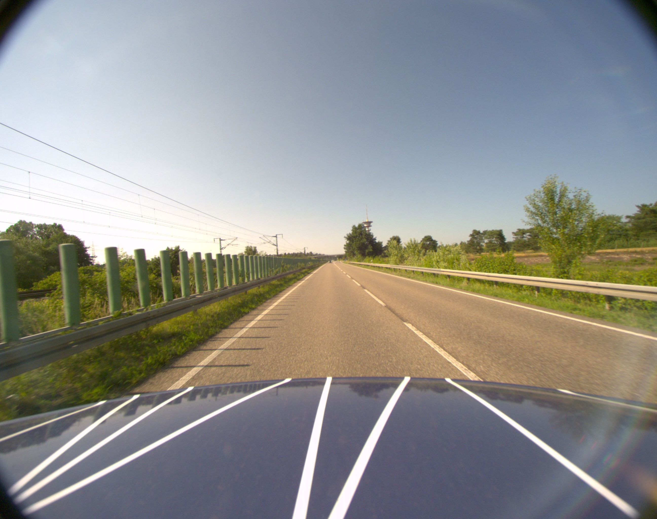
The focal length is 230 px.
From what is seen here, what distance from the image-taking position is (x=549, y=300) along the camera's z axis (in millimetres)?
7682

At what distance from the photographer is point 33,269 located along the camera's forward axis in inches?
2584

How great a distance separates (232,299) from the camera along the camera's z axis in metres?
8.12

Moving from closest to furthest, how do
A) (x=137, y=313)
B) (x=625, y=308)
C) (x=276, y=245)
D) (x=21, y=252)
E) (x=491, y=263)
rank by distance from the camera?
(x=137, y=313)
(x=625, y=308)
(x=491, y=263)
(x=276, y=245)
(x=21, y=252)

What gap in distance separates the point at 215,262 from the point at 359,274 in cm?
1721

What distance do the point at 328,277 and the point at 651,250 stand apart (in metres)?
75.6

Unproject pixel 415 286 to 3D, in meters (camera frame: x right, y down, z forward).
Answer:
(4.80, 1.36, 12.86)

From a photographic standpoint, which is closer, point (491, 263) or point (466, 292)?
point (466, 292)

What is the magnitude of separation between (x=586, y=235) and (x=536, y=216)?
1732mm

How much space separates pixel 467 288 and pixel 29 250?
10834 centimetres

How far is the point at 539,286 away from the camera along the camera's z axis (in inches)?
298

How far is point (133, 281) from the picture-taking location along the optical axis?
4.60 m

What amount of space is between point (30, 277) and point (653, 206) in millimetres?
185321

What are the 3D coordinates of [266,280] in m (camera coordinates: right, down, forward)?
(-3.80, 1.10, 13.84)

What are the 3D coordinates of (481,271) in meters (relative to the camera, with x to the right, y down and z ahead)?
(8.56, 0.54, 12.96)

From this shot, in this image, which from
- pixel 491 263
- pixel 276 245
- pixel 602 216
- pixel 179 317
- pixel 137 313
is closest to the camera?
pixel 137 313

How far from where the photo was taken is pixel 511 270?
11.1 metres

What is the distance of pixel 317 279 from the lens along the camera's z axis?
786 inches

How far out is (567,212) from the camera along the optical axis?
9.11m

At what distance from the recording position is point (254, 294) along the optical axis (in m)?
10.8

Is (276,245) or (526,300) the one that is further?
(276,245)

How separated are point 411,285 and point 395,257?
1960cm

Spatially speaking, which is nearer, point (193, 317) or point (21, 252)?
point (193, 317)
